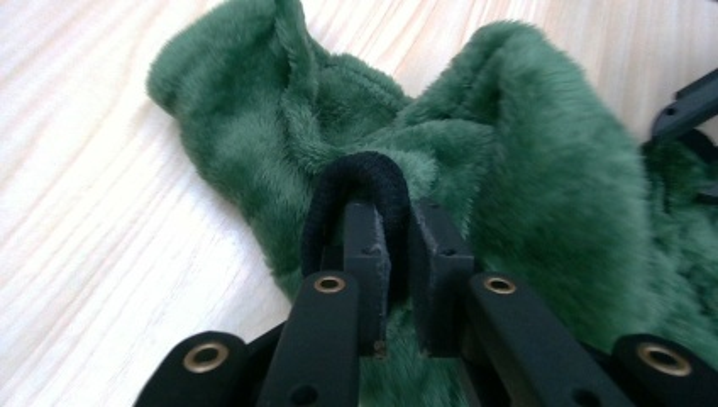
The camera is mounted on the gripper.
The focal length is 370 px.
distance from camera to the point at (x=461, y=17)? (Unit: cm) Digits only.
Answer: 21.1
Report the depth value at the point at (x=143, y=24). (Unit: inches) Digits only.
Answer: 7.2
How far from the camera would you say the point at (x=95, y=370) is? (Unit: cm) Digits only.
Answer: 12.2
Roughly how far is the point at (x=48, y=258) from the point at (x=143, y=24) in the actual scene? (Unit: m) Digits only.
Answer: 0.120
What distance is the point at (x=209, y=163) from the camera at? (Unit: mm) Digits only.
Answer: 137
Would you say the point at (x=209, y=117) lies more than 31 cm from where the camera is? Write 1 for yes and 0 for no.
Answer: 0
